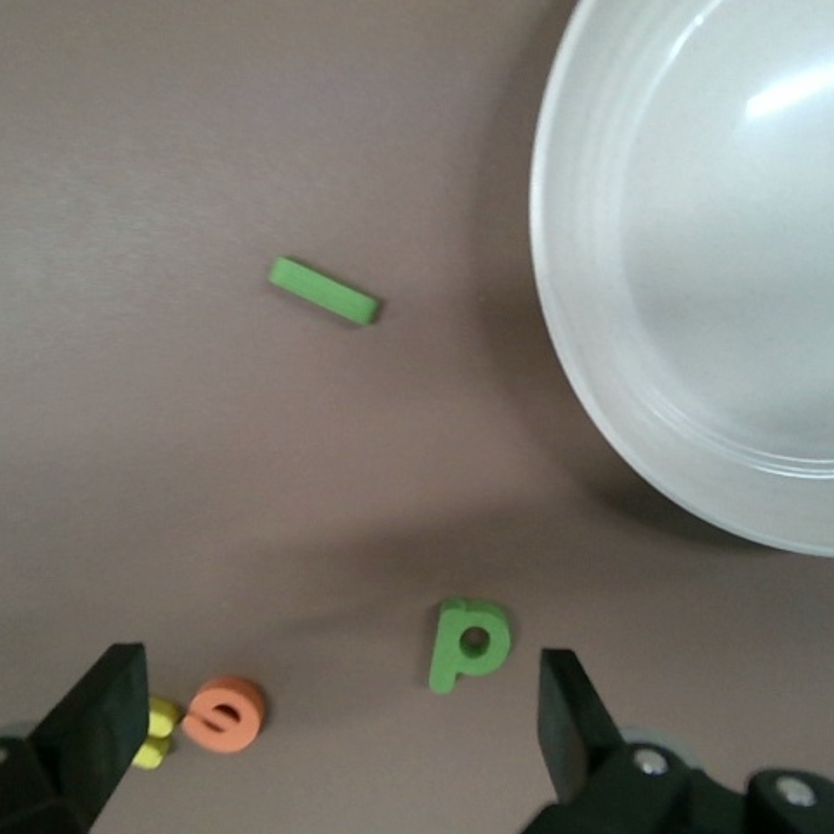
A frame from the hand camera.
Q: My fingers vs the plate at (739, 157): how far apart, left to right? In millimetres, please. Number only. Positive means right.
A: +109
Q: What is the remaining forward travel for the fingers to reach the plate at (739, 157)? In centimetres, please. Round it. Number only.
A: 4
